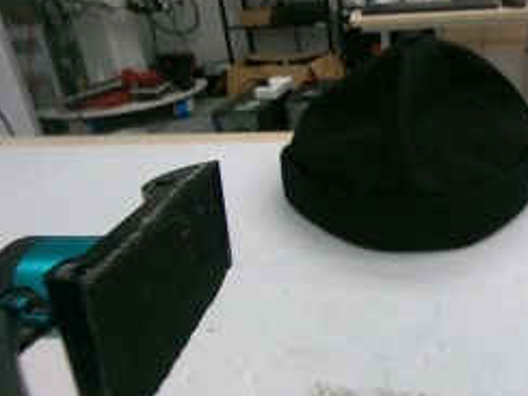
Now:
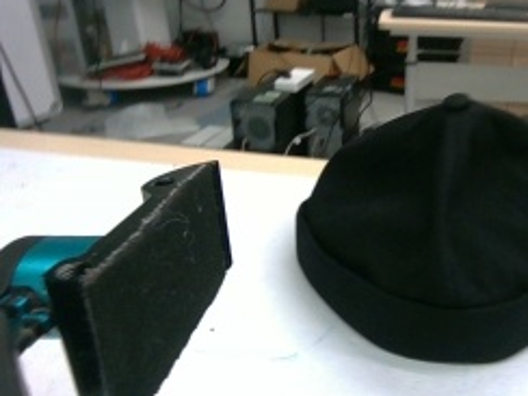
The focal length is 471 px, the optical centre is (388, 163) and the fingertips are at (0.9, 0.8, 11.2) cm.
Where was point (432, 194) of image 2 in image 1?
[396, 112]
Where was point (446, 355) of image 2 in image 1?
[418, 244]
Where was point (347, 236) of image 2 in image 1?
[325, 159]
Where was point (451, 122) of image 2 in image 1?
[407, 52]
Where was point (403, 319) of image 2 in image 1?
[378, 214]
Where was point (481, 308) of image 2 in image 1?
[444, 196]
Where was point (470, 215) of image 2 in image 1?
[430, 128]
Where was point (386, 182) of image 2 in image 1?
[356, 115]
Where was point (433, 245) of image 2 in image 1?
[399, 150]
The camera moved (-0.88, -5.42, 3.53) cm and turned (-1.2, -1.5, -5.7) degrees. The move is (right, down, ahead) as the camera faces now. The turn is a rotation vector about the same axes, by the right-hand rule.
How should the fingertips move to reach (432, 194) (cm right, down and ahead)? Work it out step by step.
In image 1: (396, 112)
Lens distortion: small
With the camera's turn undone = (396, 112) rotated by (1.2, 1.5, 5.7) degrees = (414, 104)
Disparity in y = 104 - 194 = -90 px
Pixels from centre = 104 - 163 = -59 px
Depth = (focal length * move down - pixels from centre * move ahead) / disparity = (471 * (-5.42) - (-59) * 3.53) / (-90) = (-2552.82 - (-208.27)) / (-90) = -2344.55 / (-90) = 26.1 cm
Right of the camera = (x - centre x) * depth / focal length = (432 - 388) * 26.1 / 471 = 2.4 cm
Down from the camera = (y - centre y) * depth / focal length = (194 - 163) * 26.1 / 471 = 1.7 cm
From the fingertips = (right, down, depth) - fingertips = (2.4, 1.7, 26.1) - (0.9, 0.8, 11.2) = (1.5, 0.9, 14.9) cm
Between the fingers? no
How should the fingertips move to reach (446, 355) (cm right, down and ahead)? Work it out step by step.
In image 1: (418, 244)
Lens distortion: small
With the camera's turn undone = (418, 244) rotated by (1.2, 1.5, 5.7) degrees = (423, 237)
Disparity in y = 237 - 355 = -118 px
Pixels from centre = 237 - 163 = 74 px
Depth = (focal length * move down - pixels from centre * move ahead) / disparity = (471 * (-5.42) - 74 * 3.53) / (-118) = (-2552.82 - 261.22) / (-118) = -2814.04 / (-118) = 23.8 cm
Right of the camera = (x - centre x) * depth / focal length = (446 - 388) * 23.8 / 471 = 2.9 cm
Down from the camera = (y - centre y) * depth / focal length = (355 - 163) * 23.8 / 471 = 9.7 cm
From the fingertips = (right, down, depth) - fingertips = (2.9, 9.7, 23.8) - (0.9, 0.8, 11.2) = (2.0, 8.9, 12.6) cm
Between the fingers? no
